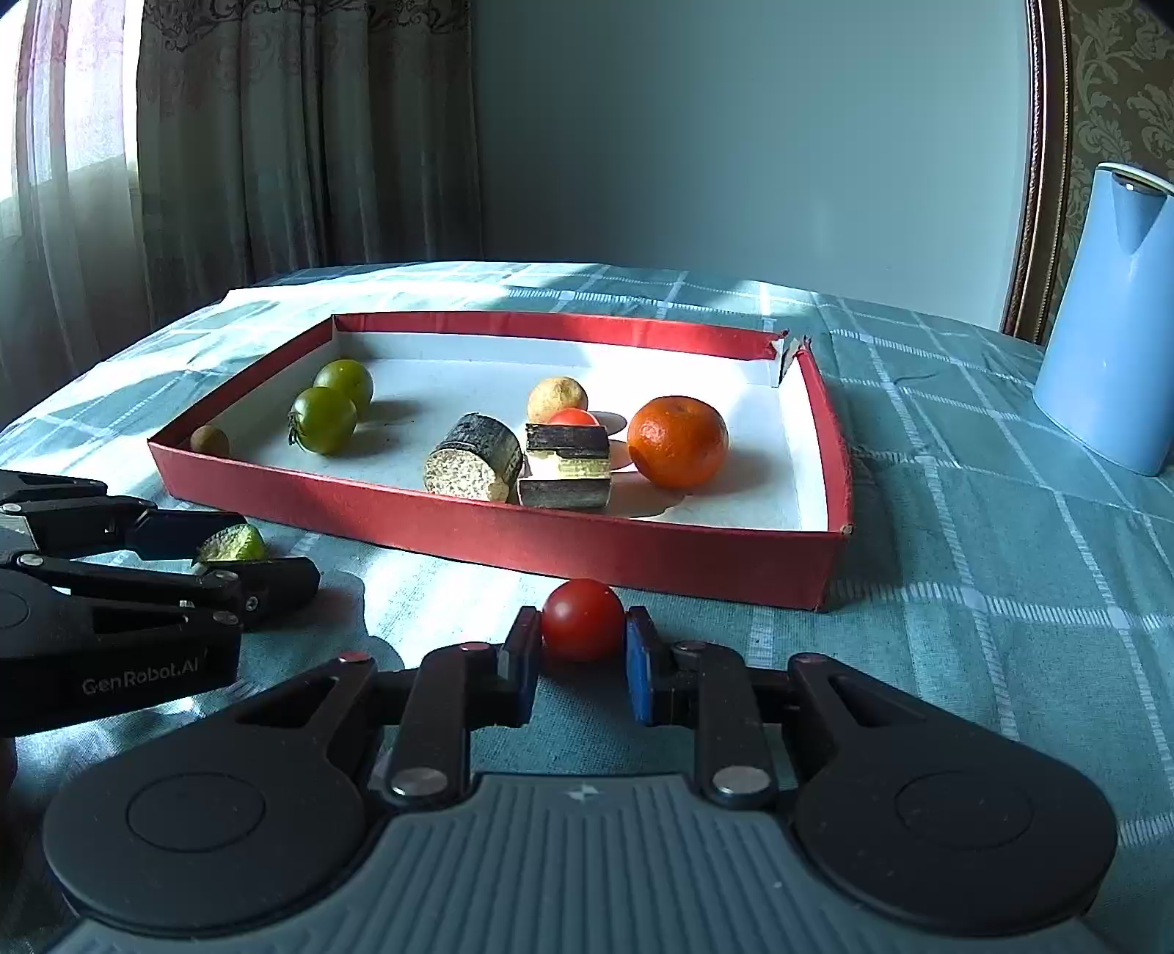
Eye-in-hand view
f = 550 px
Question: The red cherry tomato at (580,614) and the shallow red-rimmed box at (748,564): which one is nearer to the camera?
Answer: red cherry tomato

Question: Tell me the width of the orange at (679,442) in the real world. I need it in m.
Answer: 0.043

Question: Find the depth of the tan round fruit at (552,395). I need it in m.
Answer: 0.262

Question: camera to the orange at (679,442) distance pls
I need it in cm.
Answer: 22.3

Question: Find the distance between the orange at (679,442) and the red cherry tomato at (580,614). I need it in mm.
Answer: 112

